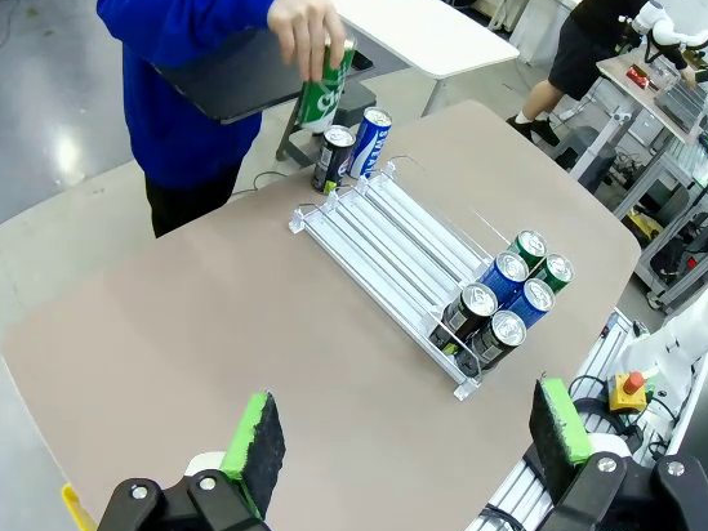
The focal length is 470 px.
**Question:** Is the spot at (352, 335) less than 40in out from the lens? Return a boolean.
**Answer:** true

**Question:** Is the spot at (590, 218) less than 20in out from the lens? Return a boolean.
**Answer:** false

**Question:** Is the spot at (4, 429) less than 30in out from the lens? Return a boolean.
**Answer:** false

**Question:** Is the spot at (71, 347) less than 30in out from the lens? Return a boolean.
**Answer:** true

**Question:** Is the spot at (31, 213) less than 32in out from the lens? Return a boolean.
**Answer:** false

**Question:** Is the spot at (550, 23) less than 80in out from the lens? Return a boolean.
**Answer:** false

